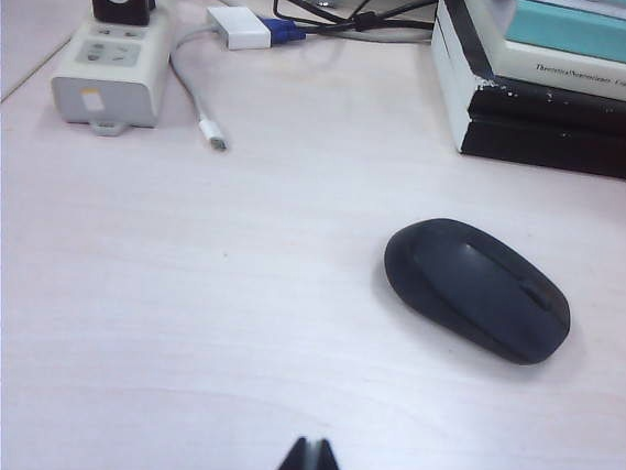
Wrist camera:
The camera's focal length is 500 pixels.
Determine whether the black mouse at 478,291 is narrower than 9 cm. Yes
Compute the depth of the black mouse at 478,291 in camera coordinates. The camera is 22.5 cm from the black mouse at 478,291.
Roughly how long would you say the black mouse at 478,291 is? It measures roughly 9.3 cm.
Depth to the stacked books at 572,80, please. The camera is 36.1 cm from the stacked books at 572,80.
